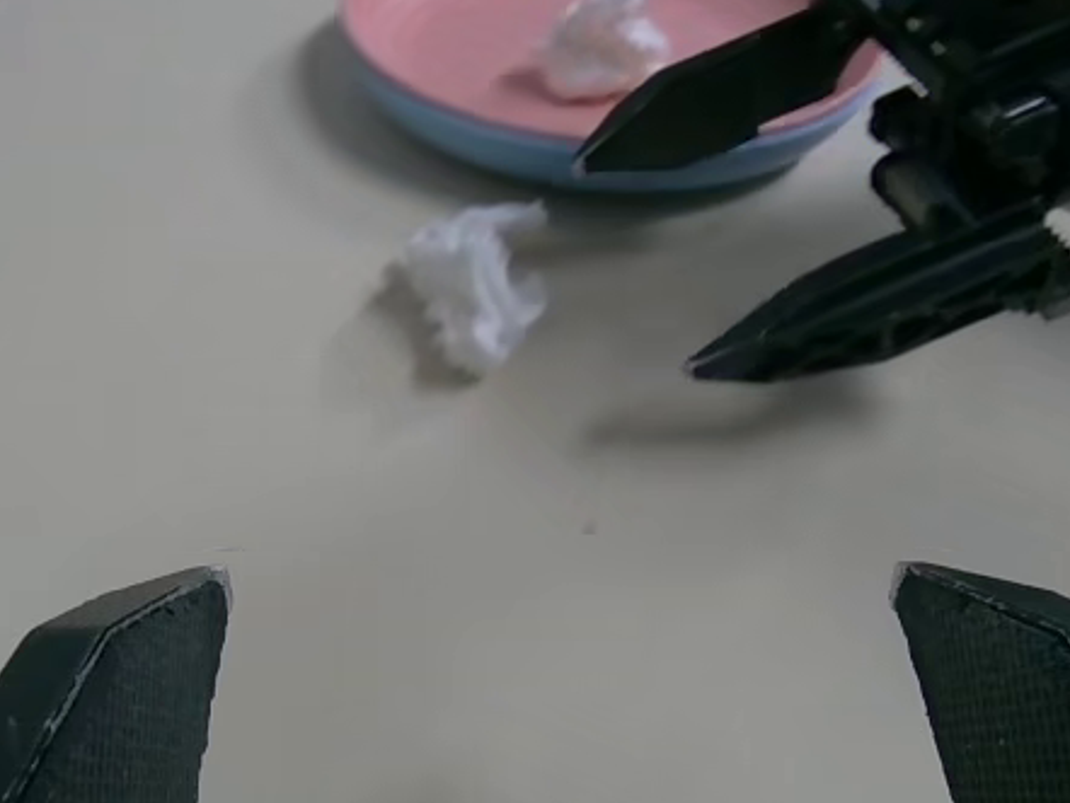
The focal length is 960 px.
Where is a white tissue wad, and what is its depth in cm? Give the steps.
Position in the image: (601, 32)
Edge pixels: (547, 90), (645, 12)
Size in pixels = √((645 - 547)² + (90 - 12)²) = 125 px
Physical size ≈ 4.2 cm
Depth = focal length × physical size / size in pixels = 960 × 4.2 / 125 = 32.3 cm
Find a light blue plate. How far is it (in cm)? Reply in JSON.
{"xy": [526, 153], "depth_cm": 29.2}
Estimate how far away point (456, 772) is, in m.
0.174
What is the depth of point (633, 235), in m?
0.292
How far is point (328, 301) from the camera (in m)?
0.267
